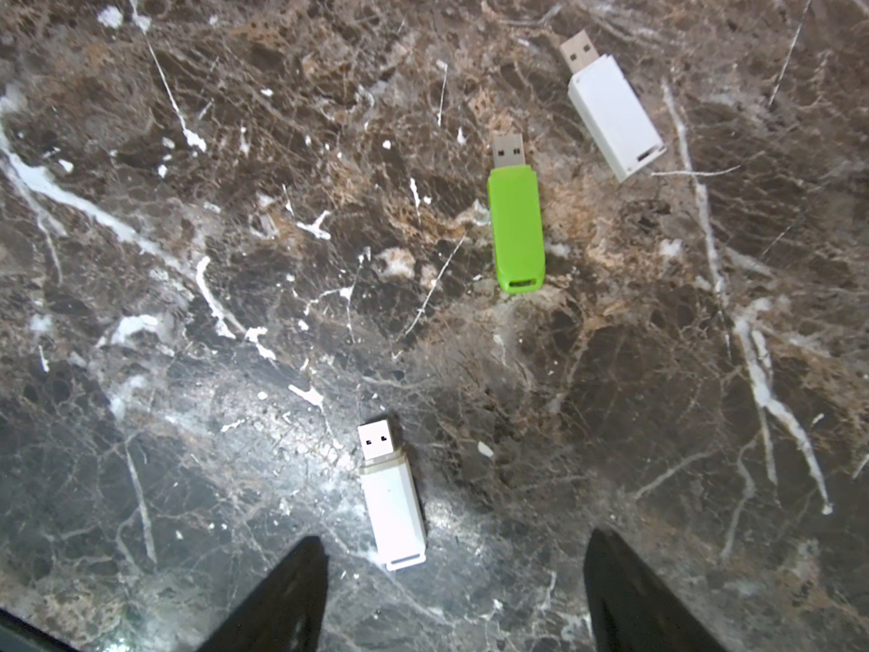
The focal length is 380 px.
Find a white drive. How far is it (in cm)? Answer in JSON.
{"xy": [610, 108], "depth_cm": 14.3}
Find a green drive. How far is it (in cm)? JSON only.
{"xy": [514, 227], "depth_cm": 14.3}
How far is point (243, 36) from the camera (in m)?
0.150
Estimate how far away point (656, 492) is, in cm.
15.2
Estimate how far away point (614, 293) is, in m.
0.151
